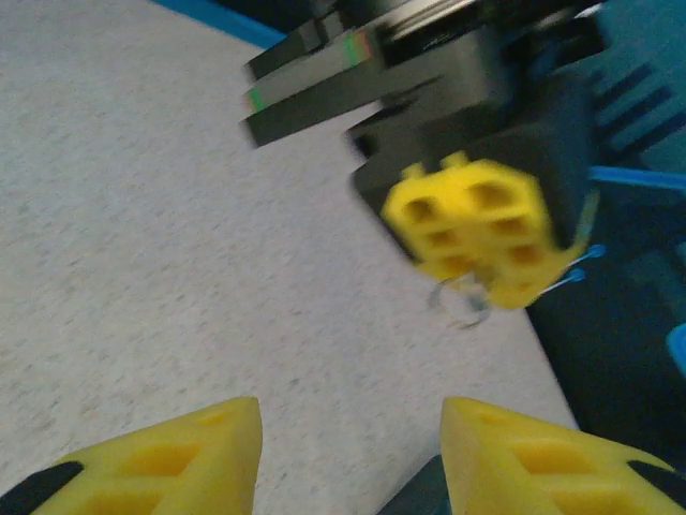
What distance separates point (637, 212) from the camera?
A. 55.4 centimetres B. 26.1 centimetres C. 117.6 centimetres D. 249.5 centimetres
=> A
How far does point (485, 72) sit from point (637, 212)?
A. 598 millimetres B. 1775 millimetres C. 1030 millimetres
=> A
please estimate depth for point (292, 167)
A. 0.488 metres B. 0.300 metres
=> A
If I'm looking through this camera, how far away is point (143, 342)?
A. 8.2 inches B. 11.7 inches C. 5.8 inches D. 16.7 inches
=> B
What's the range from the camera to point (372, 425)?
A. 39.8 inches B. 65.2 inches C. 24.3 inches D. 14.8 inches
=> D
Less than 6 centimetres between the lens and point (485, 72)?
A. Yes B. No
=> B
